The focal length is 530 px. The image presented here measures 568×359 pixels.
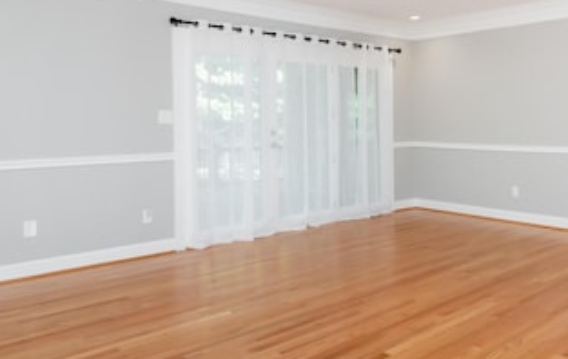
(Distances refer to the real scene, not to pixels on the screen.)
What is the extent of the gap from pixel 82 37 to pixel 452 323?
3940mm

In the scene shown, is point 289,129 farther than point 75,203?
Yes

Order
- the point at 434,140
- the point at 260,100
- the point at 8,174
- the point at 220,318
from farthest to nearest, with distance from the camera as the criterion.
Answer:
the point at 434,140, the point at 260,100, the point at 8,174, the point at 220,318

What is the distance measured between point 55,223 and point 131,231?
2.10ft

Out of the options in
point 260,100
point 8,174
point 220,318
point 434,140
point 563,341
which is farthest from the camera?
point 434,140

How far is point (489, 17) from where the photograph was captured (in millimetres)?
6218

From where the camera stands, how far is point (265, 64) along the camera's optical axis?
234 inches

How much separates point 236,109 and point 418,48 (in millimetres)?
3078

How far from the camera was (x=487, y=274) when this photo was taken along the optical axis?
4184mm

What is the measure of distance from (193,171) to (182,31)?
139cm

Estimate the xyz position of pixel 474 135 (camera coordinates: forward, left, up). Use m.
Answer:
(6.68, -2.50, 0.58)

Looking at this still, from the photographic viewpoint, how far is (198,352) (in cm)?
313

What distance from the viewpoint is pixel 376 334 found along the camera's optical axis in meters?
3.17

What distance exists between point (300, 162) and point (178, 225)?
1.52 metres

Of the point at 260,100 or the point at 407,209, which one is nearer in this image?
the point at 260,100

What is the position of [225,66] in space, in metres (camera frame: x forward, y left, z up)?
(5.71, 0.57, 1.19)

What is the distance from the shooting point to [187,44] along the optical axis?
18.0ft

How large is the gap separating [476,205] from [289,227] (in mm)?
2483

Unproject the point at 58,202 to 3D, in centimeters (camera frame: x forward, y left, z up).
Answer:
(505, 186, -17)

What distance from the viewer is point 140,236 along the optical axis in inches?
215

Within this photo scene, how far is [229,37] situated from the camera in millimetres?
5696

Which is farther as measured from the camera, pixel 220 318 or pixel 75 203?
pixel 75 203

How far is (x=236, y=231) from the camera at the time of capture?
586cm
